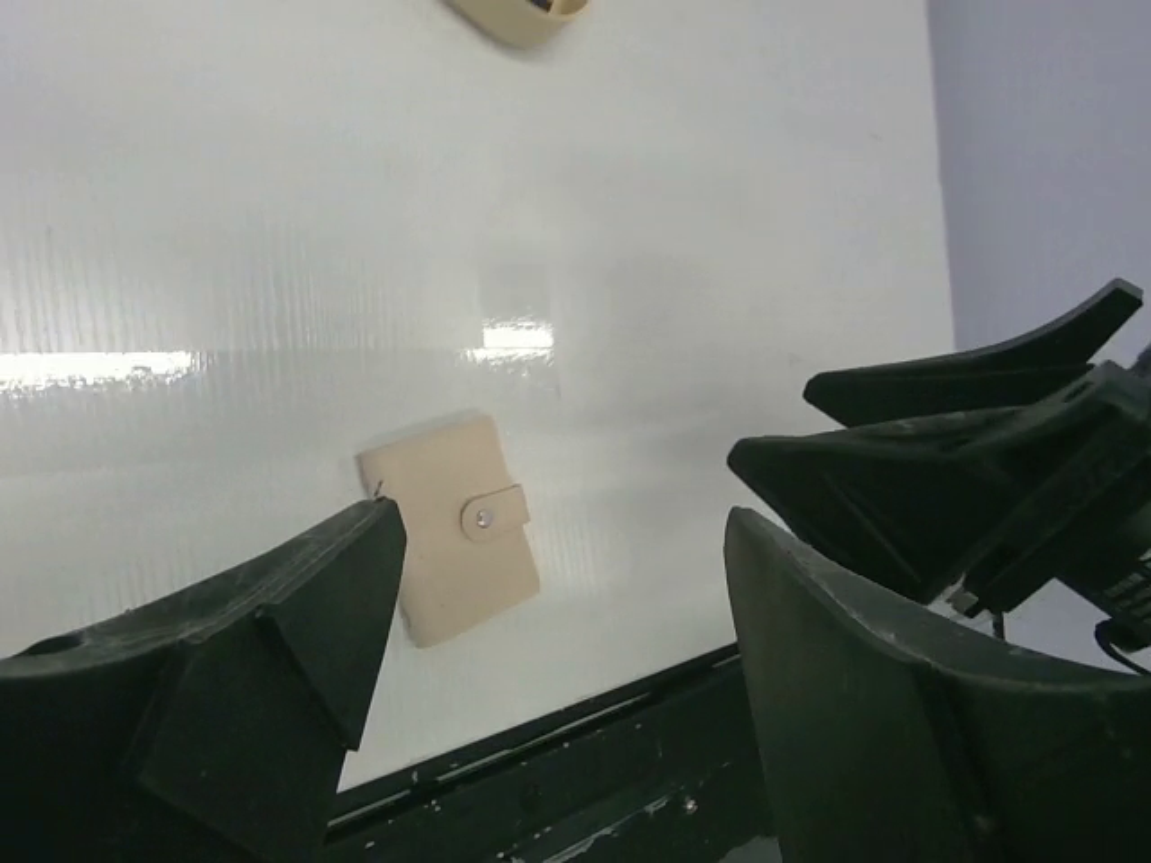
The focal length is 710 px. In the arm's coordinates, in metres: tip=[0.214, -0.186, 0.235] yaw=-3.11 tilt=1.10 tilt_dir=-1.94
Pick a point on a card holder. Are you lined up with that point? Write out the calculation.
Card holder: pixel (450, 551)
Going straight down, the gripper lands at: (283, 490)
Offset right in the image ≈ 0.082 m
Offset up in the image ≈ -0.032 m
Image right, in the arm's axes = (cos(yaw), sin(yaw)) = (cos(-3.11), sin(-3.11)) = (-1.000, -0.032)
Image up, in the arm's axes = (-sin(yaw), cos(yaw)) = (0.032, -1.000)
Move = offset right · image right + offset up · image up = 0.082 · (-1.000, -0.032) + (-0.032) · (0.032, -1.000) = (-0.083, 0.029) m
Goal = tip + move = (0.214, -0.186) + (-0.083, 0.029) = (0.131, -0.157) m
Length of the move = √((-0.083)² + 0.029²) = 0.088 m
Lined up (within 0.02 m)? 0.088 ≥ 0.02, so no
